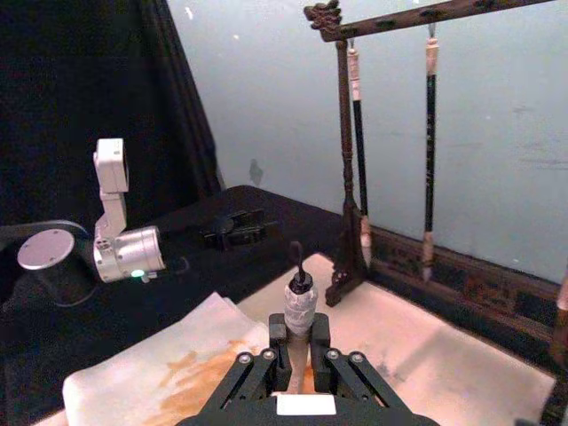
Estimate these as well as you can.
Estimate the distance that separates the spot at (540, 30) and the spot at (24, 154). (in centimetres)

approximately 96.8 centimetres

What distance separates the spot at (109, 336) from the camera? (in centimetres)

approximately 50.2 centimetres

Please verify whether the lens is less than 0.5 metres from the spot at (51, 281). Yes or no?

yes

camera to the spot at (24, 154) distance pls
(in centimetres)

approximately 79.8 centimetres

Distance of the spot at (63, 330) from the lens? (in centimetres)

approximately 53.4 centimetres

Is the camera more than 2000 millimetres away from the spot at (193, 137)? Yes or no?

no

